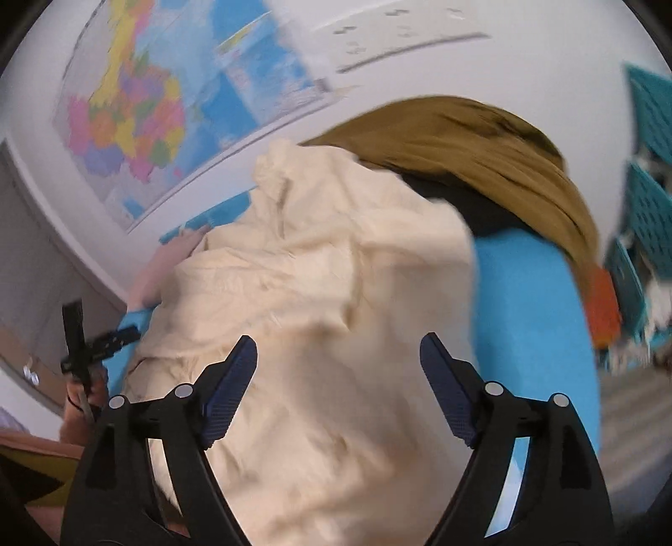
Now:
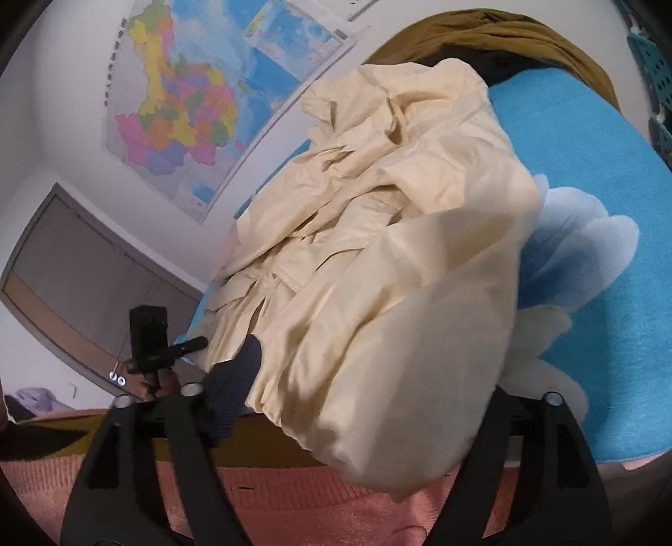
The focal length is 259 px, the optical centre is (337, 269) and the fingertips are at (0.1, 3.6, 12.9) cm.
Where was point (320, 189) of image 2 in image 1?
[253, 316]
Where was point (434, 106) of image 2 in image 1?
[408, 271]
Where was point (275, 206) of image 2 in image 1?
[202, 299]
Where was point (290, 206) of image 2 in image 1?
[218, 312]
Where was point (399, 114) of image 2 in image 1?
[365, 263]
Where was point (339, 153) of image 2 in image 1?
[281, 285]
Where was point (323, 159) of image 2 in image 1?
[262, 279]
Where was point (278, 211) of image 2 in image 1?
[205, 310]
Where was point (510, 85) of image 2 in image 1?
[497, 248]
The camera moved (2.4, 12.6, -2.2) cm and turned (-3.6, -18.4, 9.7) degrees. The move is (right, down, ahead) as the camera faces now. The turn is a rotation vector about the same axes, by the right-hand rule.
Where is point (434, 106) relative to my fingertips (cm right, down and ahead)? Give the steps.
Match in image 1: (408, 271)
Lens distortion: too large to triangulate
Depth ≈ 19.3 cm
Right of the camera ≈ 9.0 cm
Down from the camera ≈ -15.2 cm
Offset = (right, down, depth) - fingertips = (9.0, -15.2, 19.3) - (0.1, 3.6, 12.9) = (8.9, -18.8, 6.4) cm
Is that point where the fingertips would close? no
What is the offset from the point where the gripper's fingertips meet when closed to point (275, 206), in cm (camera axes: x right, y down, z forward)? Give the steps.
Match in image 1: (202, 299)
Lens distortion: too large to triangulate
Depth ≈ 34.9 cm
Right of the camera ≈ -8.7 cm
Down from the camera ≈ -8.8 cm
Offset = (right, down, depth) - fingertips = (-8.7, -8.8, 34.9) - (0.1, 3.6, 12.9) = (-8.8, -12.4, 22.0) cm
Is that point where the fingertips would close? no
